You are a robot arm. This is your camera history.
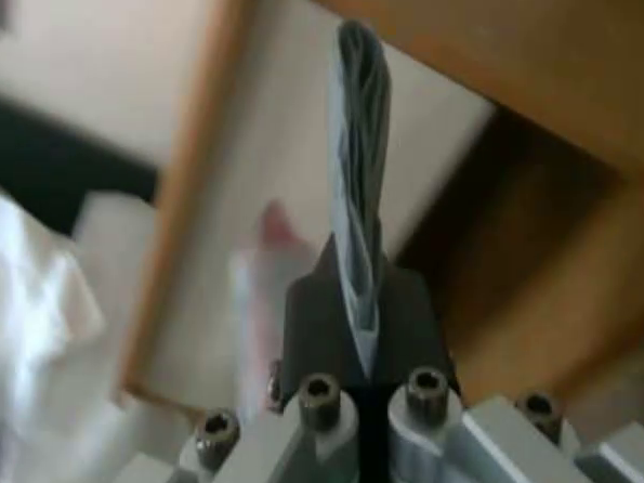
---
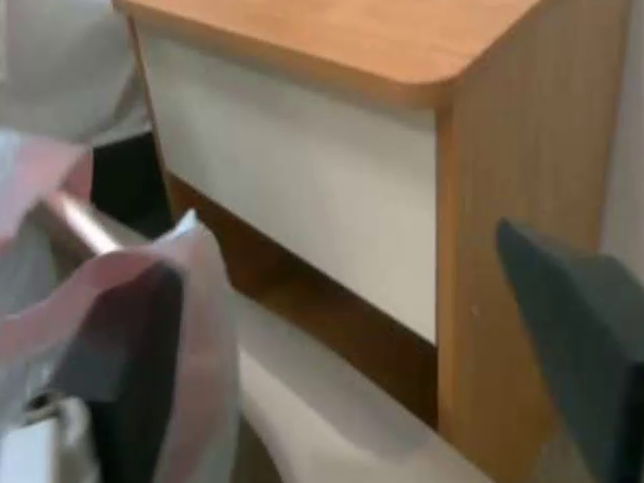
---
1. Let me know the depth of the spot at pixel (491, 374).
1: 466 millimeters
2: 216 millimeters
1
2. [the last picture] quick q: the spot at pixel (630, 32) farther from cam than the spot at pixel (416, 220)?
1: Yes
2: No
1
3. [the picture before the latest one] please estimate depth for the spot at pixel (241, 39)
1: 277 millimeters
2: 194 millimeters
1
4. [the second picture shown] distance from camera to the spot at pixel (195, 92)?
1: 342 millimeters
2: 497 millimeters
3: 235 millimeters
2
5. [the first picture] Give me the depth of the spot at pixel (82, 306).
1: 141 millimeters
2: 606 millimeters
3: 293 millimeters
2
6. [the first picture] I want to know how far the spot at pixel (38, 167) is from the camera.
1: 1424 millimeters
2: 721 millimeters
2
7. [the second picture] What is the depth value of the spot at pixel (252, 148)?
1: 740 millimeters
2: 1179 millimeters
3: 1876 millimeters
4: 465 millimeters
4
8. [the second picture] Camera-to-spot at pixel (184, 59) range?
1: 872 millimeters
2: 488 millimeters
2
